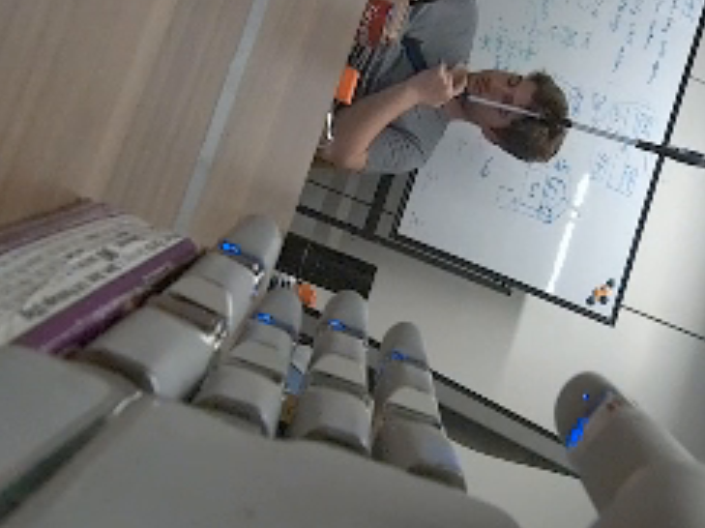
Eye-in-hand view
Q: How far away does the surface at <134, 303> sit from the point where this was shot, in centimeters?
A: ~12.2 cm
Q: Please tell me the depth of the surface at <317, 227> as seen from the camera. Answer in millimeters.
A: ~2141 mm
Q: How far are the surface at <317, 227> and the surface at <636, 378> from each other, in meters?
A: ~1.233 m
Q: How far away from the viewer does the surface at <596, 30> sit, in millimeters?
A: ~2074 mm
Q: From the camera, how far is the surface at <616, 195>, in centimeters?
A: ~202.8 cm
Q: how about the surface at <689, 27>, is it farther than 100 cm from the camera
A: Yes
